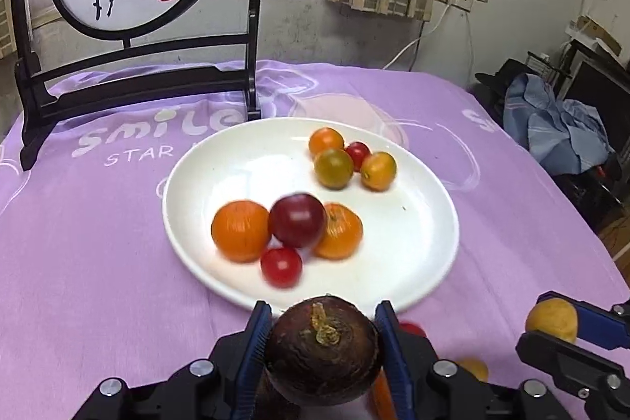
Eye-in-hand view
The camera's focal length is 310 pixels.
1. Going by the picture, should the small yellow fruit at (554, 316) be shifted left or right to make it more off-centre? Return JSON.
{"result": "right"}
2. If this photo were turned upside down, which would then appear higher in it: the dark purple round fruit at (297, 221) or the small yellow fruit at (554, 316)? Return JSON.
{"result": "the small yellow fruit"}
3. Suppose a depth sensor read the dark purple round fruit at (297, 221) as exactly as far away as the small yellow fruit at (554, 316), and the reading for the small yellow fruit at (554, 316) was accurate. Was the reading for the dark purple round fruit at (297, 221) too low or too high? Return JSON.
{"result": "too low"}
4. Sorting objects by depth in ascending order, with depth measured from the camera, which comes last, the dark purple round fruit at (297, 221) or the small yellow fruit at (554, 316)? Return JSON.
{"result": "the dark purple round fruit"}
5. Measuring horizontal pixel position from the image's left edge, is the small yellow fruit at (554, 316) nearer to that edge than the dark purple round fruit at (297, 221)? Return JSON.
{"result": "no"}
